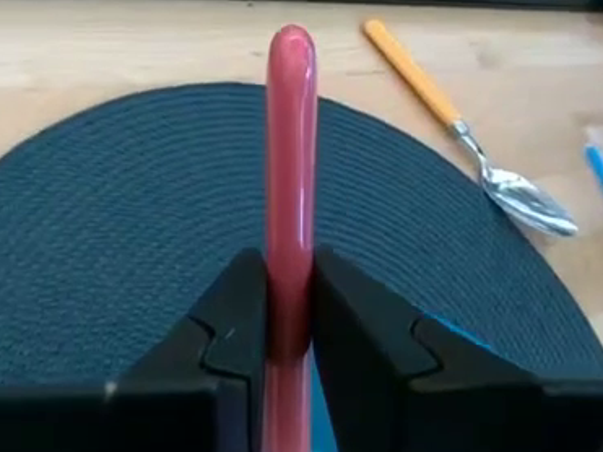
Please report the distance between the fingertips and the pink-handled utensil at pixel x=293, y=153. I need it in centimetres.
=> About 2.8 centimetres.
